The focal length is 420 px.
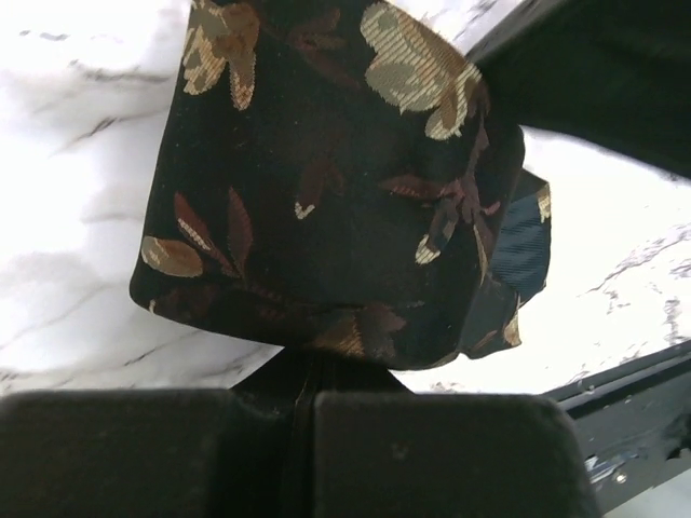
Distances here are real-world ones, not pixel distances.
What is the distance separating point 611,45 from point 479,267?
47 millimetres

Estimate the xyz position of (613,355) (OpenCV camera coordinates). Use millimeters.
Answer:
(164, 57, 259)

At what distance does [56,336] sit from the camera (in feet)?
0.384

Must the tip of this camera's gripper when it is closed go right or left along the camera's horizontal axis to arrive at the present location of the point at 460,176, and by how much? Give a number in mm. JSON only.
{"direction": "right", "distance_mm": 29}

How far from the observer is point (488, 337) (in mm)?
169

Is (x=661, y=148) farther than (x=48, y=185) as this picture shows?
No

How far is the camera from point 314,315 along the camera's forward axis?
0.078 metres

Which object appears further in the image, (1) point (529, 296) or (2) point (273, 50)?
(1) point (529, 296)

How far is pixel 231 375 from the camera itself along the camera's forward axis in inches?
5.76

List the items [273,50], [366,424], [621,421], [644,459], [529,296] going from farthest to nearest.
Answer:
[644,459], [621,421], [529,296], [273,50], [366,424]

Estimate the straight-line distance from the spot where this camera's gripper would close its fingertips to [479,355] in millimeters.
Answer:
68

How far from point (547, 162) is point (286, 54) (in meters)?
0.136

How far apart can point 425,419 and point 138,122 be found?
106 millimetres

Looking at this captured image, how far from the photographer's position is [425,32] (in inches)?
3.11

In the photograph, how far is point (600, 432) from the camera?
293mm

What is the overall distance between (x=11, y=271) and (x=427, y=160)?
0.106m

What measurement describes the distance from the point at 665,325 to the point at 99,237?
1.059ft

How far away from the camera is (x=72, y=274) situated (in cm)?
11.3

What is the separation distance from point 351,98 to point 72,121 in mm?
71

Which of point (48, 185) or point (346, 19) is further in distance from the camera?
point (48, 185)

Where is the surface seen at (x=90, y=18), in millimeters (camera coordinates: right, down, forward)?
(-59, -56, 95)

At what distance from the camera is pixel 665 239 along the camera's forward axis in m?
0.235

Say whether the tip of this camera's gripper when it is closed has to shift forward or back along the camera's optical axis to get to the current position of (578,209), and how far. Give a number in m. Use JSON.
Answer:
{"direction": "forward", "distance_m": 0.044}

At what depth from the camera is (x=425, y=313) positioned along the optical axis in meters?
0.085

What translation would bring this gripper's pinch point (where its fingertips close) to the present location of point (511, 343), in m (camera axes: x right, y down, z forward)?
(0.076, 0.015, 0.030)

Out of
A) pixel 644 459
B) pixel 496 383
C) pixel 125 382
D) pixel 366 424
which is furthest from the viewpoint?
pixel 644 459

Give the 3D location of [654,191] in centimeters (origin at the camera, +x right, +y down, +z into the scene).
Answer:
(15.7, -3.7, 21.4)
